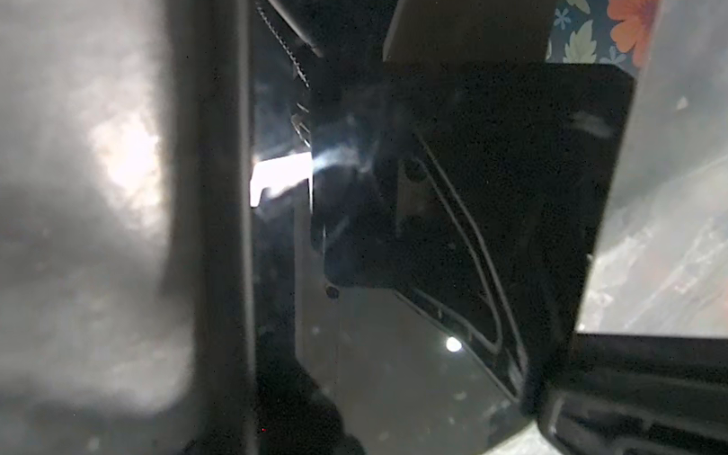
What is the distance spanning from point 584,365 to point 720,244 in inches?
5.66

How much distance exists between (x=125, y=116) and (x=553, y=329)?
3.22 inches

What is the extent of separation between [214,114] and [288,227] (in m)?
0.017

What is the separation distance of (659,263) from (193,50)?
173 mm

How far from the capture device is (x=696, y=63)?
0.499 ft

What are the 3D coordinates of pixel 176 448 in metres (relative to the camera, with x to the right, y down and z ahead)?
(-0.029, 0.030, 0.092)

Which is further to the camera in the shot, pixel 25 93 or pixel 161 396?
pixel 161 396

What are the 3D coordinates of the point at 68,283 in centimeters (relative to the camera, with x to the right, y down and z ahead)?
(-3.4, 0.6, 6.6)

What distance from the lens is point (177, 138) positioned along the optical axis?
0.067m

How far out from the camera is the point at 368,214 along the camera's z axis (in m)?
0.082

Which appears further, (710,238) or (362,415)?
(710,238)

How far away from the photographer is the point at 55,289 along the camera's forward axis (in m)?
0.065

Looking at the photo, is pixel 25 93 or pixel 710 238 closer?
pixel 25 93

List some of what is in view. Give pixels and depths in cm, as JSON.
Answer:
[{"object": "phone case", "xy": [208, 49], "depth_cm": 6.4}]

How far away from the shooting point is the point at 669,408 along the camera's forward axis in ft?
0.352

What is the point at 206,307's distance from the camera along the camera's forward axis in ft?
0.270

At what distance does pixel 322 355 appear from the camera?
0.090 m

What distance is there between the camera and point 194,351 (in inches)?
3.33
